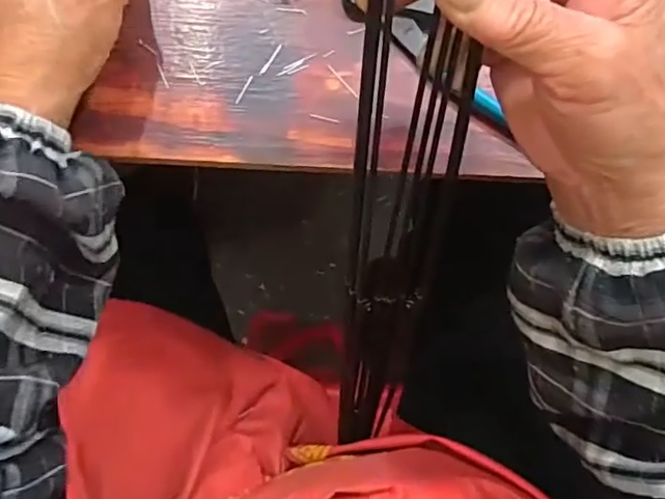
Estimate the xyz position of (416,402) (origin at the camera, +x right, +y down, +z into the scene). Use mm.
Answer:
(80, 138, 587)

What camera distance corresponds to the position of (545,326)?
288 mm

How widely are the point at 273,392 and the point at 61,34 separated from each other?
0.351 meters

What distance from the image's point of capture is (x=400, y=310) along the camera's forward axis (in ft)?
1.933

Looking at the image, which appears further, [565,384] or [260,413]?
[260,413]

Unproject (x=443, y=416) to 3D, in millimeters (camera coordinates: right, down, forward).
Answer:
(104, 148, 577)

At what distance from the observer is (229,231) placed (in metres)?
1.071

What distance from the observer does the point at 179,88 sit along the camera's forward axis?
323 millimetres

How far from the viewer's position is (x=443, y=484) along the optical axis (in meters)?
0.396

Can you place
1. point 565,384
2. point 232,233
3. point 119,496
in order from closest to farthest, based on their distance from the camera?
point 565,384, point 119,496, point 232,233

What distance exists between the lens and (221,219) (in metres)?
1.065

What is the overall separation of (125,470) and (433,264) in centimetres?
30.6

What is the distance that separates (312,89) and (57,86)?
0.128 m

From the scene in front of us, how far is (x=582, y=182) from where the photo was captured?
230 millimetres

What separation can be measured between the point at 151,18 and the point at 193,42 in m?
0.026

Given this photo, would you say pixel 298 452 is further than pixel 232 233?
No

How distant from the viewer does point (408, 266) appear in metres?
0.581

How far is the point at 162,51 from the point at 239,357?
11.21 inches

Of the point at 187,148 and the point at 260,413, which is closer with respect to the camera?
the point at 187,148

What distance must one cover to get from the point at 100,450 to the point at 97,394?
42 millimetres

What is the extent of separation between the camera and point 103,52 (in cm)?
27.2

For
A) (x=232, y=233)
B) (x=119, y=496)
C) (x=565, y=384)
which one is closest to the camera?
(x=565, y=384)

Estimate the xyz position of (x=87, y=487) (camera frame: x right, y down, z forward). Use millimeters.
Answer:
(-194, 184, 524)
